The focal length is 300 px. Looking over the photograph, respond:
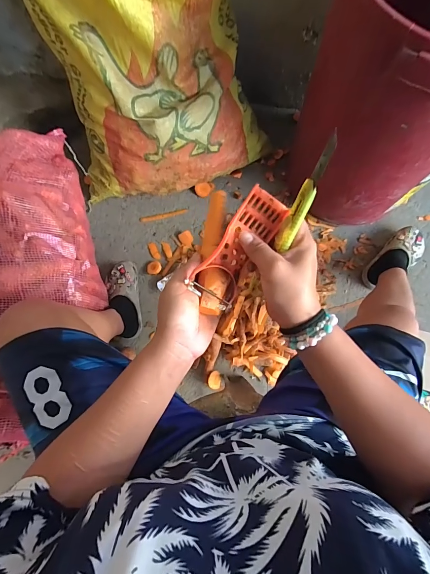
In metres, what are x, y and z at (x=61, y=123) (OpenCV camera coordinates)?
(-0.593, -0.635, 1.170)

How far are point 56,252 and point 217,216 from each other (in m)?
0.51

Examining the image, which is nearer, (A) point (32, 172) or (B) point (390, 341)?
(B) point (390, 341)

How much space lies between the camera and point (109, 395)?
294mm

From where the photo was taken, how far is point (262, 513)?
20.5 cm

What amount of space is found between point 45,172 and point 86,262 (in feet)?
0.77

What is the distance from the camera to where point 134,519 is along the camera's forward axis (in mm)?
181

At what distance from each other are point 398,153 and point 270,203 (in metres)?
0.49

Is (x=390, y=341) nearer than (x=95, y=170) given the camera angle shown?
Yes

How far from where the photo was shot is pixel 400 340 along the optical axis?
469mm

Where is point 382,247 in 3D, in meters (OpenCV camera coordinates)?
(0.506, -0.118, 0.913)

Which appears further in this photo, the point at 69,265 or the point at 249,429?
the point at 69,265

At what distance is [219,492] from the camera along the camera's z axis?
224mm

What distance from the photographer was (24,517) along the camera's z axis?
0.23 m

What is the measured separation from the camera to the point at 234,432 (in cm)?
37.1

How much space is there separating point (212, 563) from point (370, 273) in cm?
81.7

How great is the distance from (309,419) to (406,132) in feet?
1.78

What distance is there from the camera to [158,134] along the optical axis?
73.5cm

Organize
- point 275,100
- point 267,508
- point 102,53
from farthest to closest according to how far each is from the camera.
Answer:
point 275,100
point 102,53
point 267,508

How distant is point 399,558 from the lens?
165 millimetres

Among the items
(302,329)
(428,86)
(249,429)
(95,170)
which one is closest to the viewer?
(302,329)

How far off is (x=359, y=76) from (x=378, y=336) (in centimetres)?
47.4

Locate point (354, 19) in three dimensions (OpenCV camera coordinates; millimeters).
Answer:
(228, -434, 496)
